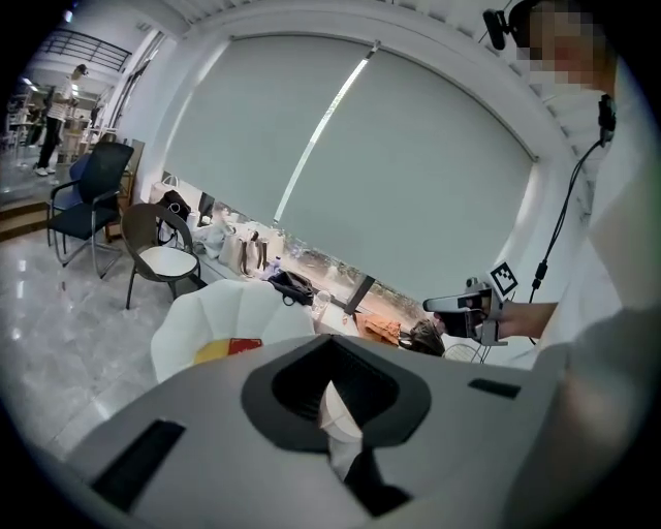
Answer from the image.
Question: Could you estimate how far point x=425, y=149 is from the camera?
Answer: Approximately 0.842 metres.

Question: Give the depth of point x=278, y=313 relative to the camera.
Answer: Approximately 0.814 metres.

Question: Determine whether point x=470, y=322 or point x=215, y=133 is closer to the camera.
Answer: Point x=470, y=322.

